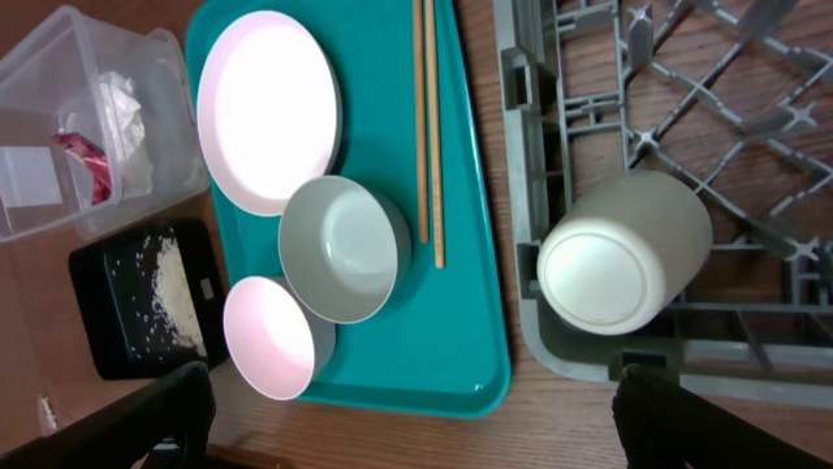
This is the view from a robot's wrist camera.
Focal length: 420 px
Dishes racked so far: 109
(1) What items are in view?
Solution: Plate, cups, chopsticks, tray, dish rack, clear bin, black container
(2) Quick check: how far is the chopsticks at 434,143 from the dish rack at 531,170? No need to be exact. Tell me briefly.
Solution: Looks like 129 millimetres.
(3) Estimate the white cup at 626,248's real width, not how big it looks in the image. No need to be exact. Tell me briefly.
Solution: The white cup at 626,248: about 59 millimetres.
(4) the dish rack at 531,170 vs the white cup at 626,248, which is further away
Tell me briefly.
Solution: Farther: the dish rack
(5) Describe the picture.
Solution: A teal tray holding a plate, cups and chopsticks sits on a wooden surface between a grey dish rack with a cup in it and two containers, one clear and one black.
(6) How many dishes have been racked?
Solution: 109 dishes
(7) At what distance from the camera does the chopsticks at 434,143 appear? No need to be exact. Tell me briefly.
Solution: 328 millimetres.
